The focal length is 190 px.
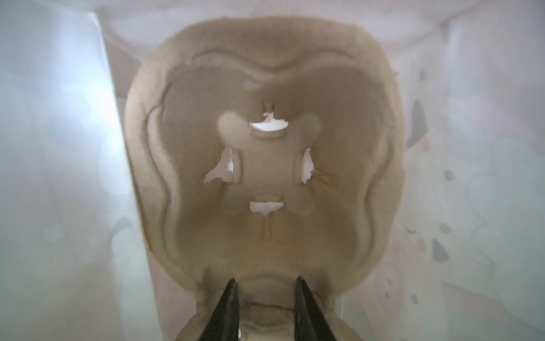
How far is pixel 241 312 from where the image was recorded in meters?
0.071

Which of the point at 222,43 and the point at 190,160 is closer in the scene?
the point at 222,43

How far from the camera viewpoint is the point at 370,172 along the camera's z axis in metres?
0.084

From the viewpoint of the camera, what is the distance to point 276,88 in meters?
0.084

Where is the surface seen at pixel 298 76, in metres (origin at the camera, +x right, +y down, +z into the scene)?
(0.013, -0.040, 0.079)

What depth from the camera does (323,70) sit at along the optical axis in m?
0.076

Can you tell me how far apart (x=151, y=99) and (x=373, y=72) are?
8.4cm

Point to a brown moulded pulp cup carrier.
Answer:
[265, 236]

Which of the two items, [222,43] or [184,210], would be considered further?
[184,210]

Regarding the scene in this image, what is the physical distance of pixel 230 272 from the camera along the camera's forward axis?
99mm

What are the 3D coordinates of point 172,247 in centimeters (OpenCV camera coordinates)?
(-4.5, 3.0, 9.1)

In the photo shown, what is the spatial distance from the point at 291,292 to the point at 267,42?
0.336ft

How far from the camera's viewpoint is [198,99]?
8.2 cm

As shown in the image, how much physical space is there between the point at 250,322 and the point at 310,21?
0.121 meters

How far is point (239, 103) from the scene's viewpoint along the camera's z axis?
9.1cm

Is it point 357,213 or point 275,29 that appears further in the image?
point 357,213

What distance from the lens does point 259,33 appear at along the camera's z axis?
69 mm
